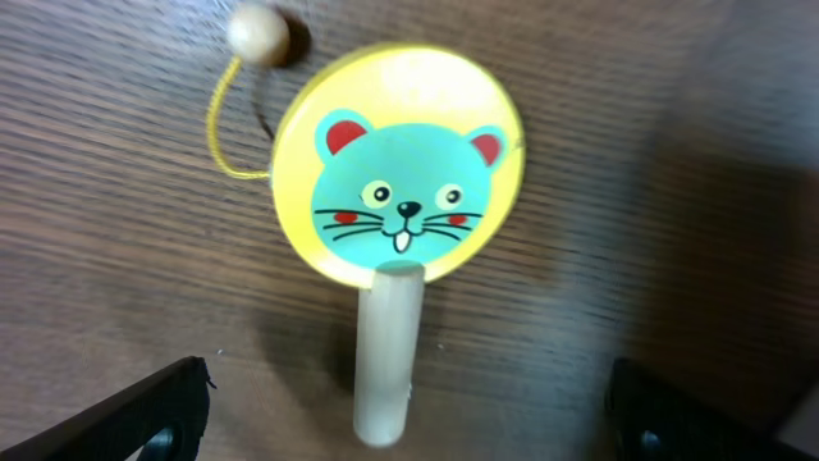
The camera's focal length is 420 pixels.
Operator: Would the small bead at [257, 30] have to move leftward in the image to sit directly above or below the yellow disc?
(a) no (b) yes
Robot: a
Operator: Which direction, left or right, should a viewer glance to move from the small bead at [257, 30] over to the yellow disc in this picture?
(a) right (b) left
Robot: a
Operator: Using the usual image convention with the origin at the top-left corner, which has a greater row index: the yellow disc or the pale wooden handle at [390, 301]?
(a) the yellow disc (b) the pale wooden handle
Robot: b
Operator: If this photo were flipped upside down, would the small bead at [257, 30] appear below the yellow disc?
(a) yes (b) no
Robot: a
